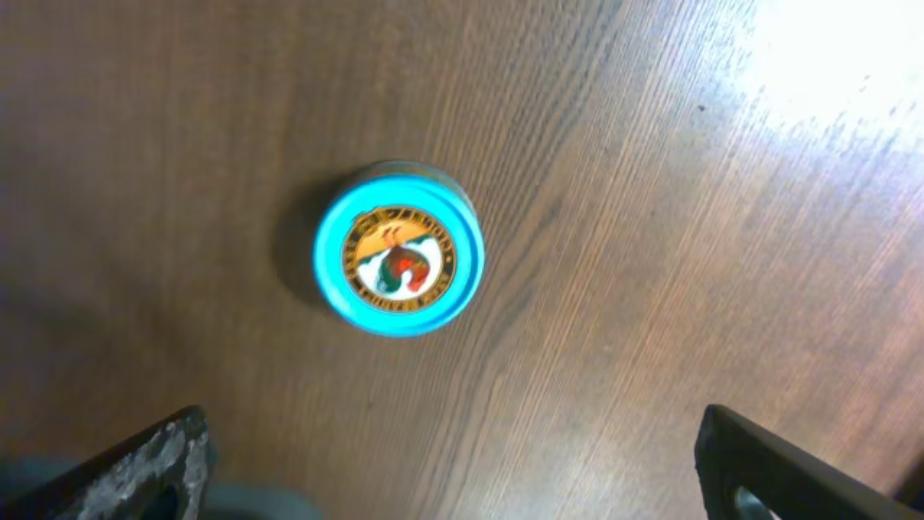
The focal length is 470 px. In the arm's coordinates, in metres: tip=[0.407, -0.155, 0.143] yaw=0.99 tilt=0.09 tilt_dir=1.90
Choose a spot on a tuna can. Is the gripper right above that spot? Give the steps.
Tuna can: at (399, 243)
Spot straight below the gripper: (444, 248)
Gap right in the picture: about -0.018 m
Gap up in the picture: about 0.002 m
Picture right, in the arm's axes = (cos(yaw), sin(yaw)) = (cos(0.99), sin(0.99)) = (0.549, 0.836)
Picture up, in the arm's axes = (-sin(yaw), cos(yaw)) = (-0.836, 0.549)
Move = gap right * picture right + gap up * picture up = -0.018 * (0.549, 0.836) + 0.002 * (-0.836, 0.549) = (-0.012, -0.014) m
Goal = tip + move = (0.407, -0.155) + (-0.012, -0.014) = (0.395, -0.169) m
Length of the move = sqrt((-0.012)^2 + (-0.014)^2) = 0.018 m
Lined up (within 0.02 m)? 0.018 < 0.02, so yes
